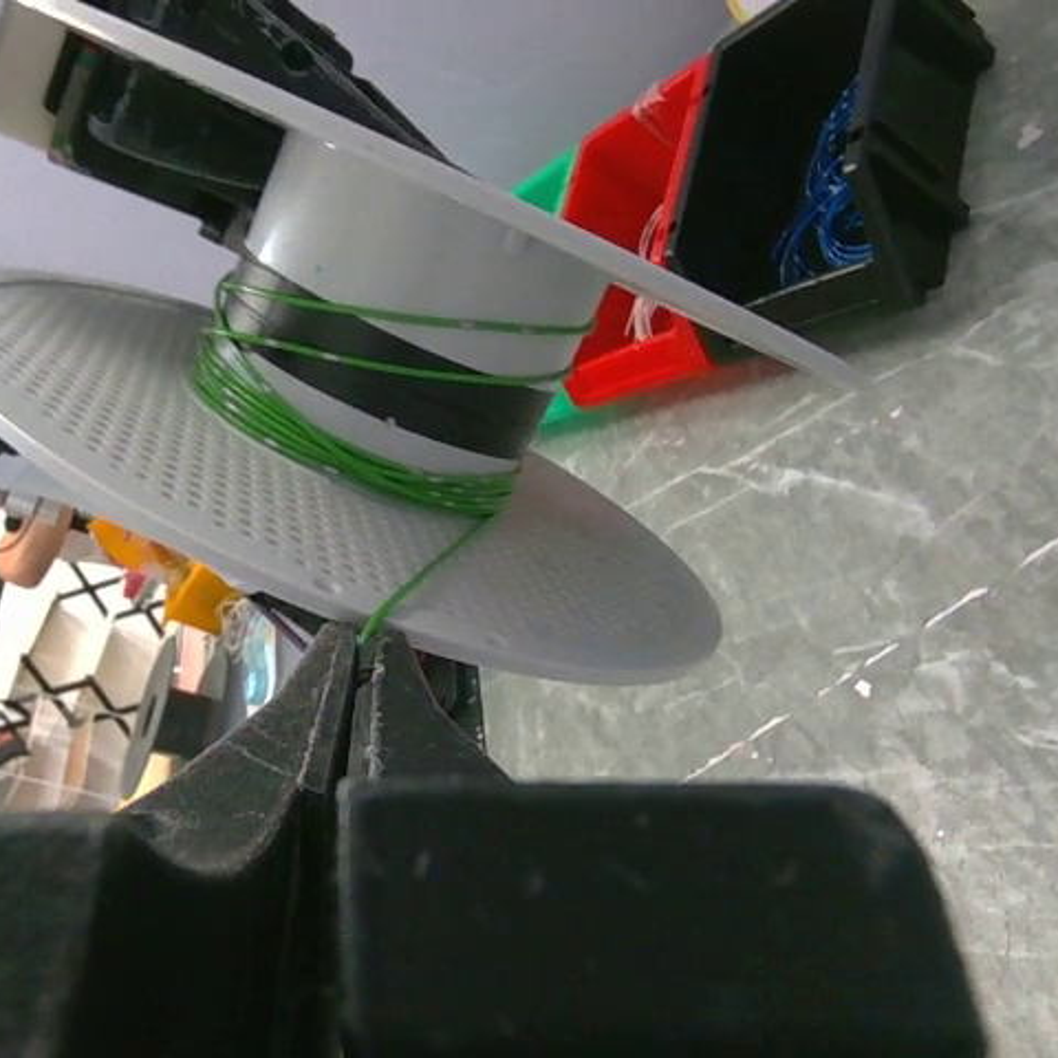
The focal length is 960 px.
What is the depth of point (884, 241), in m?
0.406
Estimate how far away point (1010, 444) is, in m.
0.379
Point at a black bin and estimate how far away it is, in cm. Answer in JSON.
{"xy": [904, 109], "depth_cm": 42.5}
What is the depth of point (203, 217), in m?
0.310
